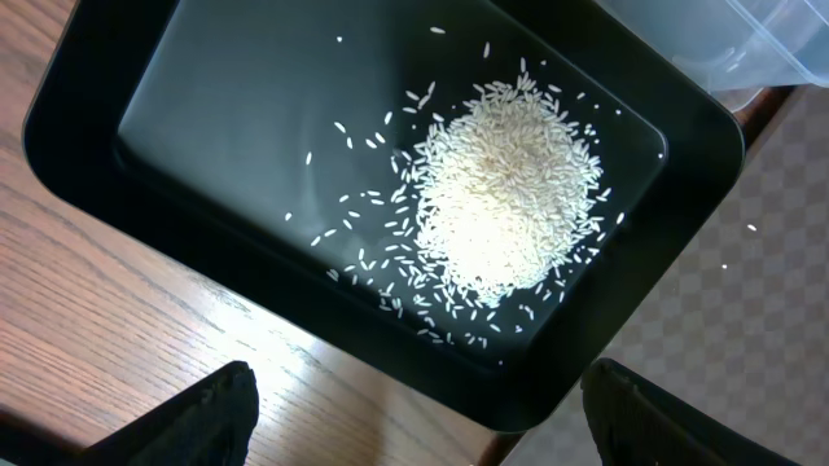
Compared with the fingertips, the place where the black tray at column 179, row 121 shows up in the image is higher.
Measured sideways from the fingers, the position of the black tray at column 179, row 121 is 117mm to the left.
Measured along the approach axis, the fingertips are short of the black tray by 138mm.
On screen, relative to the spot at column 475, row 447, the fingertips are higher.
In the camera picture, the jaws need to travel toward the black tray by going up.
